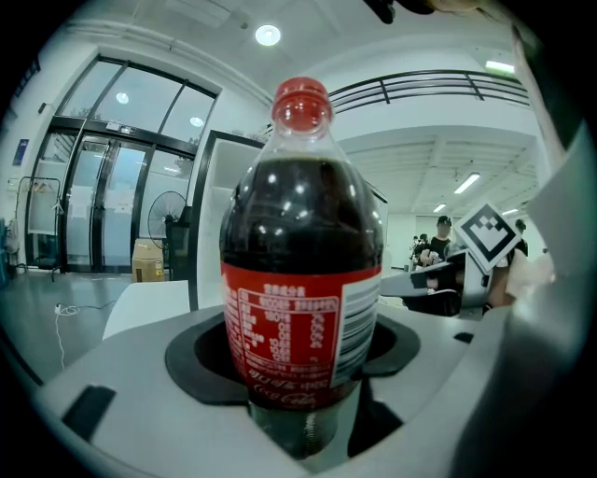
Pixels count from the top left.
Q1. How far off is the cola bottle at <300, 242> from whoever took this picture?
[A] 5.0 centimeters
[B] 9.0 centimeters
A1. A

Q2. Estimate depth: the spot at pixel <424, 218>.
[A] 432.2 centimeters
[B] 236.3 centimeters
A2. A

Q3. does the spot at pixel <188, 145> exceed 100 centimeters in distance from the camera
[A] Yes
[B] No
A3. A

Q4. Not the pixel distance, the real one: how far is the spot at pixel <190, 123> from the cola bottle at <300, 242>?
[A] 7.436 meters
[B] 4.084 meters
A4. B

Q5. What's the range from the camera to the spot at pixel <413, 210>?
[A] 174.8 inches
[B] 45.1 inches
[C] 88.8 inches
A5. A

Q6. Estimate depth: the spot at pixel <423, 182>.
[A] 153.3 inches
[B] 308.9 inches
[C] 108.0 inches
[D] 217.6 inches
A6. C

